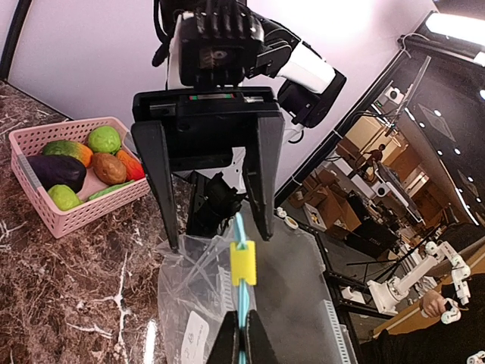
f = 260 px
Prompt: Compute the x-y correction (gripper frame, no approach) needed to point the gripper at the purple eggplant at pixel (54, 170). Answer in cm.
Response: Left 32.8 cm, then down 4.9 cm.

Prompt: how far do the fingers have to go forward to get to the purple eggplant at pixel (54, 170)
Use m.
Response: Approximately 0.299 m.

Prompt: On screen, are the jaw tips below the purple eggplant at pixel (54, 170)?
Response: Yes.

